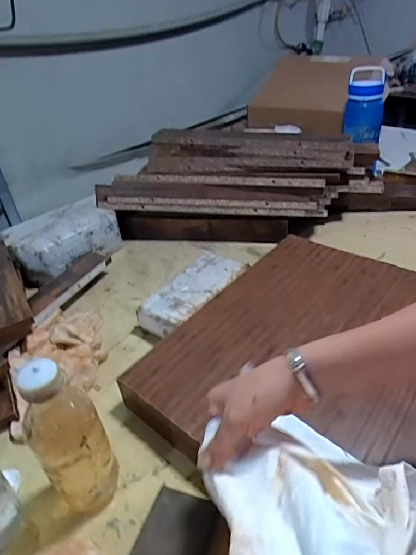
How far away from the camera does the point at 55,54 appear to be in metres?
1.407

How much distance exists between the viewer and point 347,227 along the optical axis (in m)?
1.024

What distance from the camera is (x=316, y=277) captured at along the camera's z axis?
739 millimetres

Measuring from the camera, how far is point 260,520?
0.309m

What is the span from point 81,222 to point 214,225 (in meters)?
0.302

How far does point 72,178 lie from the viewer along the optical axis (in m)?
1.363

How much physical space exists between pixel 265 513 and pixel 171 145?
918mm

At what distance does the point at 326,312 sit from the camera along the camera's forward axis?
2.146 ft

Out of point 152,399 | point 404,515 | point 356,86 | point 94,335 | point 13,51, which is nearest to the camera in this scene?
point 404,515

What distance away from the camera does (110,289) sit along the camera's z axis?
0.888 meters

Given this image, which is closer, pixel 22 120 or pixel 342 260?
pixel 342 260

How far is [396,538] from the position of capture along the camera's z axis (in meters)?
0.291

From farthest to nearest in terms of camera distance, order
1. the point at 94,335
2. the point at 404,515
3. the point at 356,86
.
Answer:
the point at 356,86 > the point at 94,335 > the point at 404,515

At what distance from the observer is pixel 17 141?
3.962ft

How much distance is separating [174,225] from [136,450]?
584 millimetres

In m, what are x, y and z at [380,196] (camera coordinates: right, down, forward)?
(0.432, -0.201, 1.040)

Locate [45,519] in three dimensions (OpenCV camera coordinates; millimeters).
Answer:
(-188, 279, 480)

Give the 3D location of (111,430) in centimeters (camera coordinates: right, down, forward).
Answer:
(-13.3, 21.1, 57.4)

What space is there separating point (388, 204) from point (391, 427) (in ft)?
2.361

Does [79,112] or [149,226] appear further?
[79,112]

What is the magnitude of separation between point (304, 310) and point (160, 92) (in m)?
1.279

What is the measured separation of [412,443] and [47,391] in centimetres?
38.2
